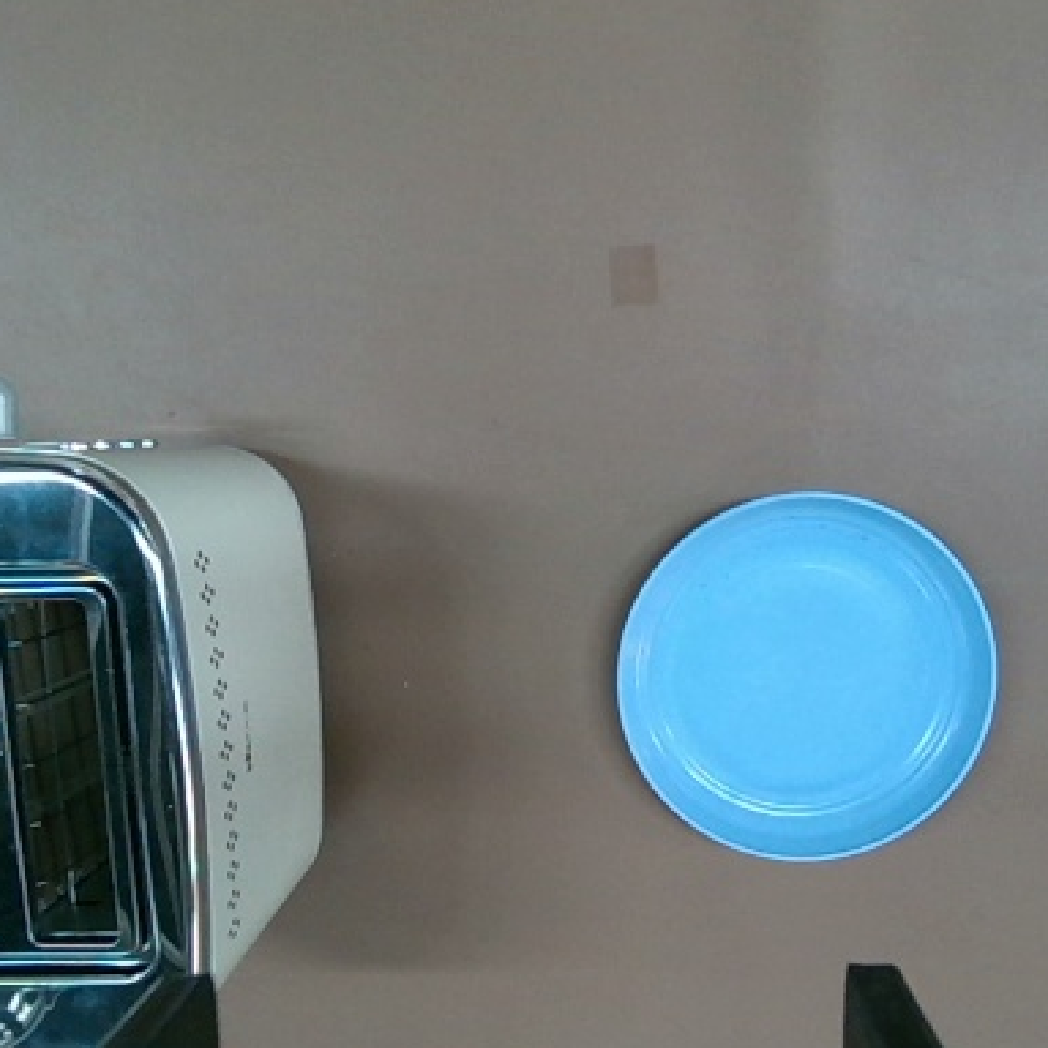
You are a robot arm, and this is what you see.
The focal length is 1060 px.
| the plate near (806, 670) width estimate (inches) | 7.8 |
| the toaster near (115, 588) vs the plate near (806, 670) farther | plate |
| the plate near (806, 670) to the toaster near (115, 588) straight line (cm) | 34.2 |
